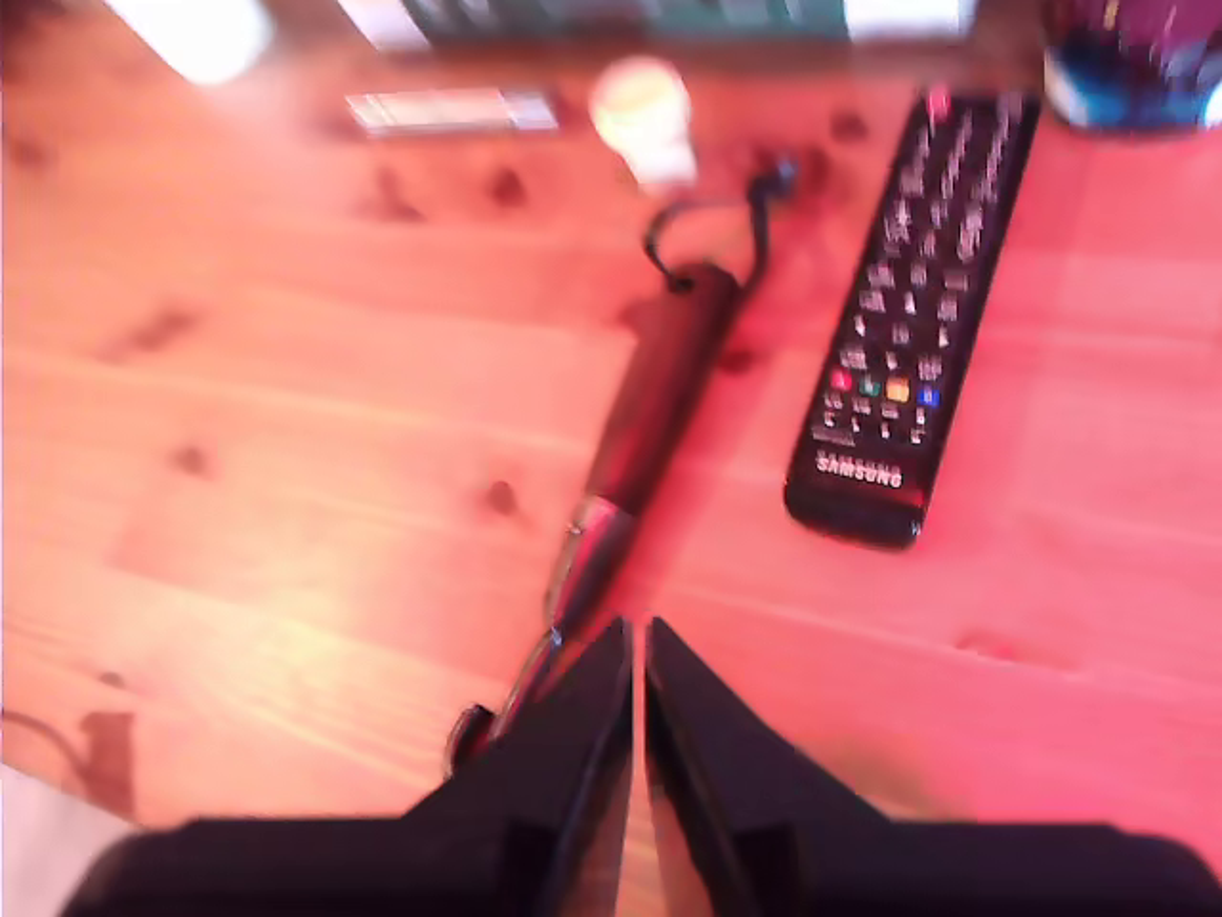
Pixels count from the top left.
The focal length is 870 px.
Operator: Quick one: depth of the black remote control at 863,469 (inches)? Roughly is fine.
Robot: Close to 11 in.
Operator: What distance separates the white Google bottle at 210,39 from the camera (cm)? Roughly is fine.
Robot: About 51 cm from the camera.
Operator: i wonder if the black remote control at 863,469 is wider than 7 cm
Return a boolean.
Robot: False
